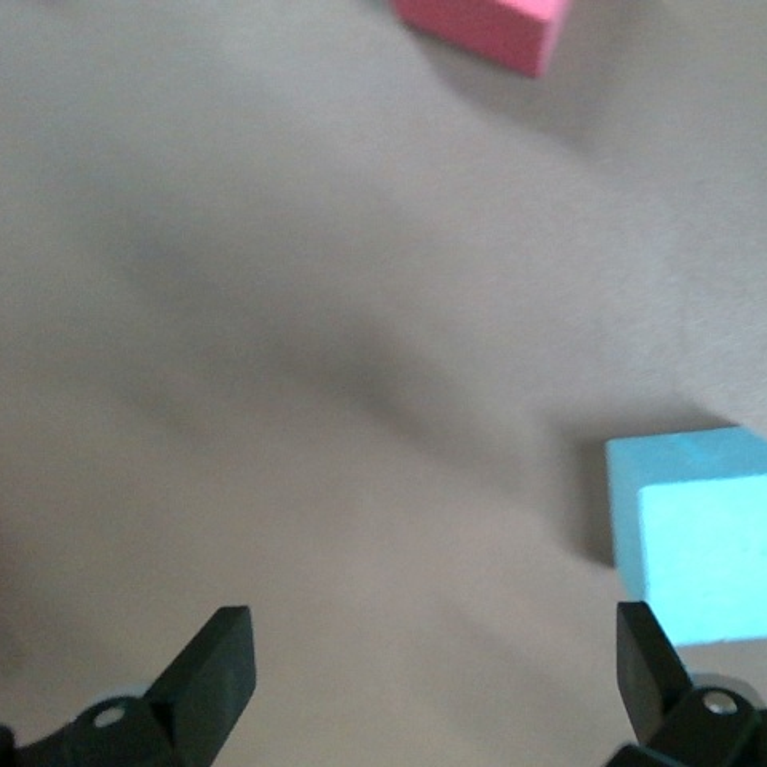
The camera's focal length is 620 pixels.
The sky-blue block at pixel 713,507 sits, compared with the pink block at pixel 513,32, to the right in the photo.
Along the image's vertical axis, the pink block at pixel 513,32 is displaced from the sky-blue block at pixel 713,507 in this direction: up.
